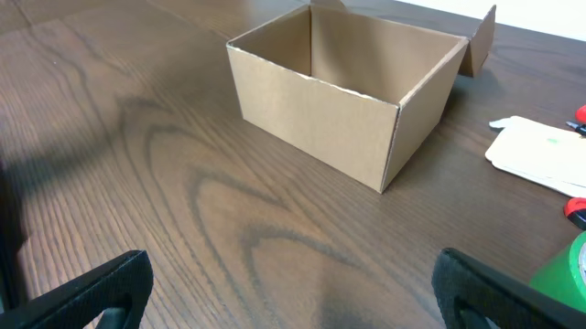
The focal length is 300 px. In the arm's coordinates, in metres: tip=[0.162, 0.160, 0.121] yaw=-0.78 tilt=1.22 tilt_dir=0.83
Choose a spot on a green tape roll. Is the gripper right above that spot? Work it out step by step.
Green tape roll: pixel (558, 281)
Spot straight below the gripper: below the image
Error right in the image ≈ 0.157 m
Error up in the image ≈ 0.037 m
Image right, in the arm's axes = (cos(yaw), sin(yaw)) = (cos(-0.78), sin(-0.78)) = (0.711, -0.703)
Image up, in the arm's axes = (-sin(yaw), cos(yaw)) = (0.703, 0.711)
Move = error right × image right + error up × image up = 0.157 × (0.711, -0.703) + 0.037 × (0.703, 0.711) = (0.138, -0.084) m
New position = tip + move = (0.162, 0.160) + (0.138, -0.084) = (0.300, 0.076) m
Length of the move = √(0.138² + (-0.084)²) = 0.162 m
Lined up (within 0.02 m)? 0.162 ≥ 0.02, so no
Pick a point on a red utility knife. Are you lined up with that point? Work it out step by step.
Red utility knife: pixel (574, 209)
Spot straight below the gripper: below the image
Error right in the image ≈ 0.225 m
Error up in the image ≈ 0.107 m
Image right, in the arm's axes = (cos(yaw), sin(yaw)) = (cos(-0.78), sin(-0.78)) = (0.711, -0.703)
Image up, in the arm's axes = (-sin(yaw), cos(yaw)) = (0.703, 0.711)
Move = error right × image right + error up × image up = 0.225 × (0.711, -0.703) + 0.107 × (0.703, 0.711) = (0.235, -0.082) m
New position = tip + move = (0.162, 0.160) + (0.235, -0.082) = (0.397, 0.078) m
Length of the move = √(0.235² + (-0.082)²) = 0.249 m
Lined up (within 0.02 m)? 0.249 ≥ 0.02, so no
